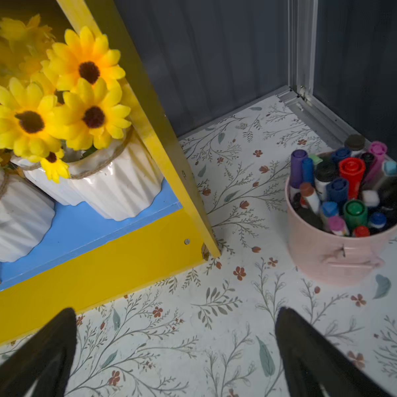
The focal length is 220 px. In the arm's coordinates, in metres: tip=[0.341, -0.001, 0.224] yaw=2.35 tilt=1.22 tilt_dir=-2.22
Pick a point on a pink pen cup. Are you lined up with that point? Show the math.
Pink pen cup: at (347, 248)
Going straight down, the gripper lands at: (251, 376)
Offset right in the image: about 0.107 m
Offset up in the image: about 0.070 m
Image right, in the arm's axes = (cos(yaw), sin(yaw)) = (cos(2.35), sin(2.35)) = (-0.703, 0.711)
Image up, in the arm's axes = (-sin(yaw), cos(yaw)) = (-0.711, -0.703)
Move = offset right * image right + offset up * image up = 0.107 * (-0.703, 0.711) + 0.070 * (-0.711, -0.703) = (-0.125, 0.027) m
New position = tip + move = (0.341, -0.001) + (-0.125, 0.027) = (0.216, 0.026) m
Distance to move = sqrt((-0.125)^2 + 0.027^2) = 0.128 m
Lined up (within 0.02 m)? 0.128 >= 0.02, so no
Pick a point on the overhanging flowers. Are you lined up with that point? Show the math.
Overhanging flowers: at (27, 120)
Going straight down, the gripper lands at: (251, 376)
Offset right in the image: about -0.066 m
Offset up in the image: about 0.082 m
Image right, in the arm's axes = (cos(yaw), sin(yaw)) = (cos(2.35), sin(2.35)) = (-0.703, 0.711)
Image up, in the arm's axes = (-sin(yaw), cos(yaw)) = (-0.711, -0.703)
Move = offset right * image right + offset up * image up = -0.066 * (-0.703, 0.711) + 0.082 * (-0.711, -0.703) = (-0.012, -0.105) m
New position = tip + move = (0.341, -0.001) + (-0.012, -0.105) = (0.329, -0.106) m
Distance to move = sqrt((-0.012)^2 + (-0.105)^2) = 0.106 m
Lined up (within 0.02 m)? 0.106 >= 0.02, so no
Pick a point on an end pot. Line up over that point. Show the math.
End pot: at (114, 185)
Going straight down, the gripper lands at: (251, 376)
Offset right in the image: about -0.076 m
Offset up in the image: about 0.117 m
Image right, in the arm's axes = (cos(yaw), sin(yaw)) = (cos(2.35), sin(2.35)) = (-0.703, 0.711)
Image up, in the arm's axes = (-sin(yaw), cos(yaw)) = (-0.711, -0.703)
Move = offset right * image right + offset up * image up = -0.076 * (-0.703, 0.711) + 0.117 * (-0.711, -0.703) = (-0.030, -0.136) m
New position = tip + move = (0.341, -0.001) + (-0.030, -0.136) = (0.311, -0.137) m
Distance to move = sqrt((-0.030)^2 + (-0.136)^2) = 0.139 m
Lined up before the move (within 0.02 m)? 0.139 >= 0.02, so no
